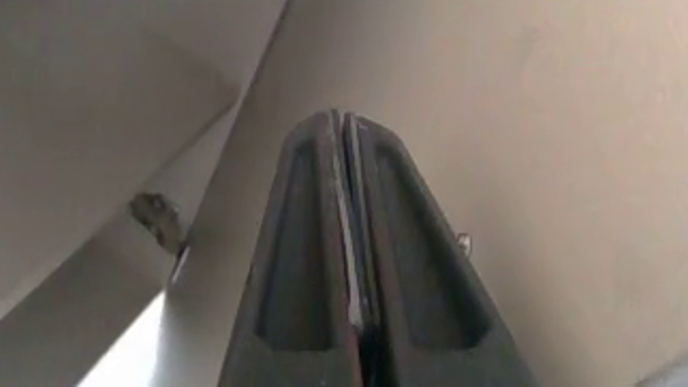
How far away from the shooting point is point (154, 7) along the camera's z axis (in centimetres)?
52.0

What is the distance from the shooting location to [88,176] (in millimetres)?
416

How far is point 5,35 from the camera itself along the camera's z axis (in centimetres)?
46.0

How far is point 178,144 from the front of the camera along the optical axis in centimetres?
46.7

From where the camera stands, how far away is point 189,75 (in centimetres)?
52.2

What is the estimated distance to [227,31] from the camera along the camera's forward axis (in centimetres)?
51.2

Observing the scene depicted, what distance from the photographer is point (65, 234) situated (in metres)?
0.382
